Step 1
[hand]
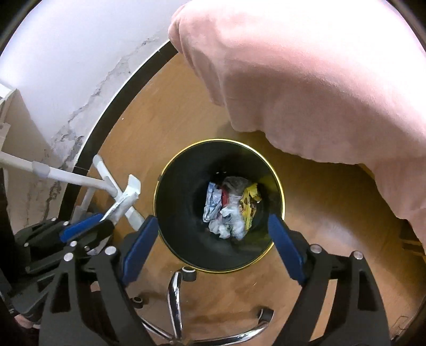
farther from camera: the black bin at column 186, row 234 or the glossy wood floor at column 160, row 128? The glossy wood floor.
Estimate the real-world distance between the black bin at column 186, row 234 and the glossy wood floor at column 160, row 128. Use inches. 17.7 inches.
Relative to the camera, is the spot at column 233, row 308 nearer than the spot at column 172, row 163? Nope.
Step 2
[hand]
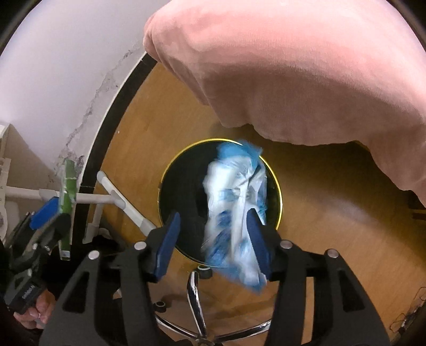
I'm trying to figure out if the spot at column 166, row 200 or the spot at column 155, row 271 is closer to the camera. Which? The spot at column 155, row 271.
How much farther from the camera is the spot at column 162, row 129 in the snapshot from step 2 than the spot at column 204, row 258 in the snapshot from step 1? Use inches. 13.1 inches.
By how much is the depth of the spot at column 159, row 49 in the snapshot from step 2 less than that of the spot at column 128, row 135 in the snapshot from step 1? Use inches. 17.3 inches.
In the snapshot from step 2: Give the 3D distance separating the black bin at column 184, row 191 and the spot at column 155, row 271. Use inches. 12.9 inches.
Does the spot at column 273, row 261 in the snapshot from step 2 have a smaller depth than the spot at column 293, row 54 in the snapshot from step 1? Yep.
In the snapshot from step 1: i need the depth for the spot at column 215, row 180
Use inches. 18.5 inches.
